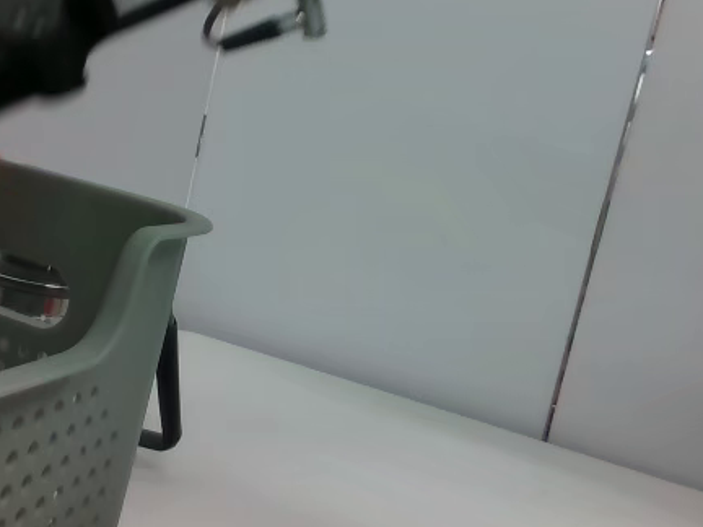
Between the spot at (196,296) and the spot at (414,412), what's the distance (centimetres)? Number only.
23.8
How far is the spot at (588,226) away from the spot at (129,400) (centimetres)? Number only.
55.9
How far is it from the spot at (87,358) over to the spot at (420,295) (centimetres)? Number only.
59.4
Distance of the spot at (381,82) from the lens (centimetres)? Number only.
86.3
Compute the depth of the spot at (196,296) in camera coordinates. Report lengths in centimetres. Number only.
93.1
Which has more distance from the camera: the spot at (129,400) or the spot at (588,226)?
spot at (588,226)
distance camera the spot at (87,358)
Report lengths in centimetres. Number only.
29.0
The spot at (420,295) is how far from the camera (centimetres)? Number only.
86.7
